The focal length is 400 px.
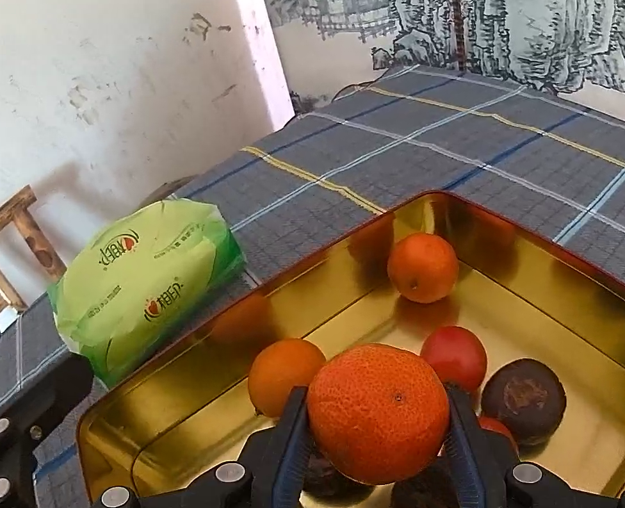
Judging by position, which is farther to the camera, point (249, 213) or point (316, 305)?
point (249, 213)

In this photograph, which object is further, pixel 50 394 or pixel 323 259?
pixel 323 259

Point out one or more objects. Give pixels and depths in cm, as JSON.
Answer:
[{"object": "red fruit", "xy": [454, 357], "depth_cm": 15.7}]

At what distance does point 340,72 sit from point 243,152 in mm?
481

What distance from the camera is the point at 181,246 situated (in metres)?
0.256

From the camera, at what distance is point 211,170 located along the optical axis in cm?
45.2

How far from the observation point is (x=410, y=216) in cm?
21.8

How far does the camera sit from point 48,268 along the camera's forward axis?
63.2 centimetres

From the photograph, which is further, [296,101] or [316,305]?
[296,101]

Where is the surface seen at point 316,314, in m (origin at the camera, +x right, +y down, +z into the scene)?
(0.002, 0.033, 0.217)

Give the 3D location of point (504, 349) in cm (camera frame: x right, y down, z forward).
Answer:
(9.9, 4.9, 18.3)

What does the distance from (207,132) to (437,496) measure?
1.010 meters

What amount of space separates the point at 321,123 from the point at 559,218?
0.320 metres

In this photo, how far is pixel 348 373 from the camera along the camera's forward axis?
103 mm

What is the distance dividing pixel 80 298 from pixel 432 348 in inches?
8.30

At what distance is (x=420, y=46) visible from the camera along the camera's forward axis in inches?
25.57

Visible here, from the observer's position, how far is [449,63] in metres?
0.631

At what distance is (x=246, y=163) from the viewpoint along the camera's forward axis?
439 mm
